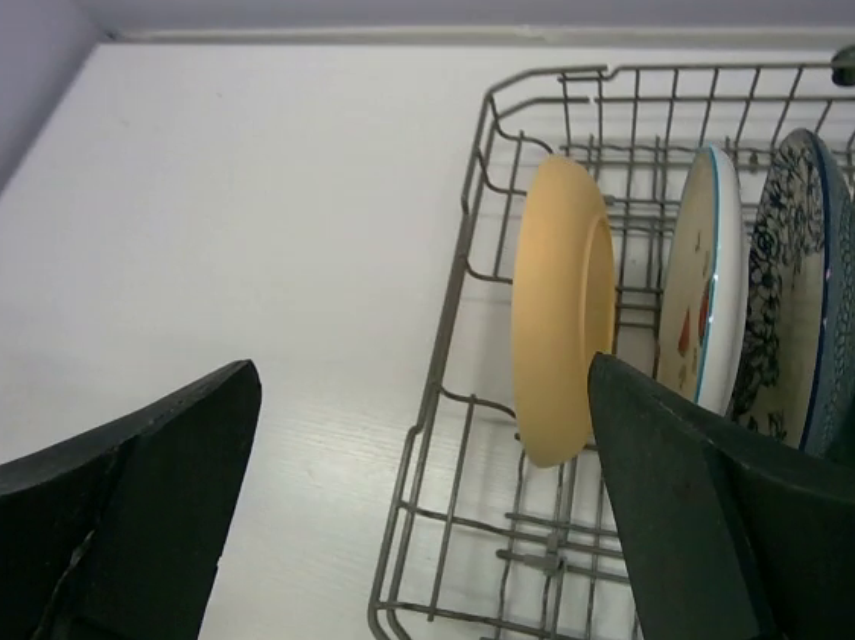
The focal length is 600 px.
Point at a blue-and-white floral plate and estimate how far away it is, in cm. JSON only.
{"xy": [808, 275], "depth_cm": 30.8}
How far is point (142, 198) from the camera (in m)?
0.68
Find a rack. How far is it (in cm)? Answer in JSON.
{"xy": [499, 560], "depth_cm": 42.0}
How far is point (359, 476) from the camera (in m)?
0.47
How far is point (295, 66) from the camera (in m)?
0.72
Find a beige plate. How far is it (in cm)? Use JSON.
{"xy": [565, 260], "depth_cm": 31.3}
